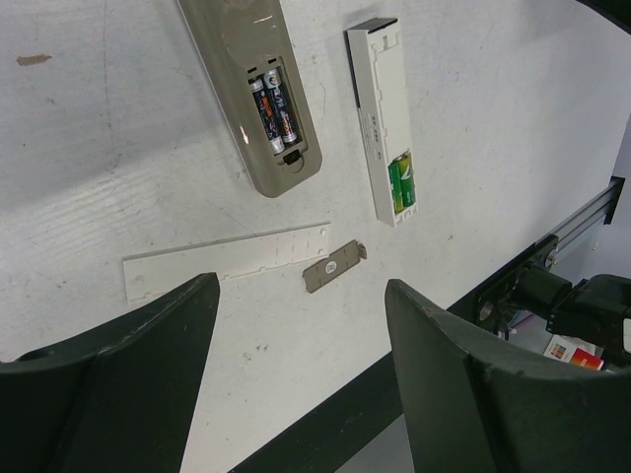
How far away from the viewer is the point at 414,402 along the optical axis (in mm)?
107

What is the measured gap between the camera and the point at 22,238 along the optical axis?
18.5 cm

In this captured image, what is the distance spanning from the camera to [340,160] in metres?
0.284

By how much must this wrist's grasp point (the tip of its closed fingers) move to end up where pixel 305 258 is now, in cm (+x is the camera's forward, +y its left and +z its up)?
(15.0, 0.1, 0.4)

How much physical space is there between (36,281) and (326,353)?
244 mm

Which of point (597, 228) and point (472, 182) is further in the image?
point (597, 228)

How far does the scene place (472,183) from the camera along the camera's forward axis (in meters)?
0.400

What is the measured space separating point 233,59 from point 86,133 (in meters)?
0.079

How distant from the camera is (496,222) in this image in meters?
0.464

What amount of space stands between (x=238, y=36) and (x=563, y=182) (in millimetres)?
521

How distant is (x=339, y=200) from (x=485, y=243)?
25.6 centimetres

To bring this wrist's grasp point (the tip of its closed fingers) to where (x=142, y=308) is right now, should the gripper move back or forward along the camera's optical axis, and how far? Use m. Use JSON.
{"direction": "back", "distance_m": 0.043}

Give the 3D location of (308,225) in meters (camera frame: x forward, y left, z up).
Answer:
(0.291, 0.004, 0.012)

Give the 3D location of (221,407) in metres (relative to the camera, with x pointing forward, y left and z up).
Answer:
(0.312, 0.074, -0.135)

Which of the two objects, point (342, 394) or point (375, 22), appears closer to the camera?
point (375, 22)

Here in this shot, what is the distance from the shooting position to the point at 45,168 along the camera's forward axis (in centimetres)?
18.0

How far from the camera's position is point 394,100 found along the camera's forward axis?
0.262 meters

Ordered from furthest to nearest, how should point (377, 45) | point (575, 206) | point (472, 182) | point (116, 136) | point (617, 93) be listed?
point (575, 206) → point (617, 93) → point (472, 182) → point (377, 45) → point (116, 136)

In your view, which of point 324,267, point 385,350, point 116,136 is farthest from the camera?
point 385,350

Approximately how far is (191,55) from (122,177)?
0.073 m

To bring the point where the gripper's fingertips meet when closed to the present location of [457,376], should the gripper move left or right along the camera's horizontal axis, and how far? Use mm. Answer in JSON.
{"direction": "right", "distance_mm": 33}

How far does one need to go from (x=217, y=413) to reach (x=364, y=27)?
30.2 centimetres

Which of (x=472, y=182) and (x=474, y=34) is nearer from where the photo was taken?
(x=474, y=34)

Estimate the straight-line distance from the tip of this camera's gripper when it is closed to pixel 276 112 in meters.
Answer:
0.112

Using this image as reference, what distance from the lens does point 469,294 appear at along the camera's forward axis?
49.6cm

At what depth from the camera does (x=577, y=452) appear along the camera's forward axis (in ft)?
0.151

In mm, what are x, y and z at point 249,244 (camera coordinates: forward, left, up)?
(265, 43, -3)
